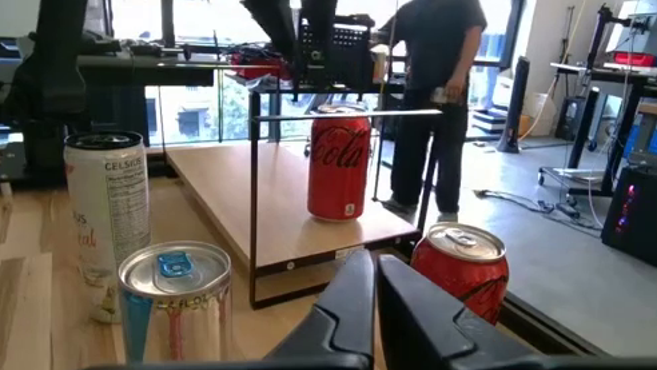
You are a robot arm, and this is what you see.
Question: After applying np.flipud to the image, which would appear lower, the white can at (104,154) or the blue can at (172,274)?
Answer: The white can

Question: Suppose the red cola can at (339,155) and the blue can at (172,274) swapped positions. From the camera's view, which side of the red cola can at (339,155) would the blue can at (172,274) sit on, right or left?
Answer: Right

Question: Which side should I shove the white can at (104,154) from, left or right, so it slides out of the frame across the more distant side edge?
Answer: Left

Question: Which side of the blue can at (172,274) would I tap, right or left as seen in the image, to move it closer to the red cola can at (339,155)?
Answer: Left

Question: Calling sorted(objects, key=lambda o: o.y) on pixel coordinates with y pointing down, which is first, the blue can at (172,274) or the white can at (104,154)?
Answer: The white can

Question: To grab the white can at (104,154), should the operator jog the gripper to the left or right, as seen in the camera image?
Answer: Left

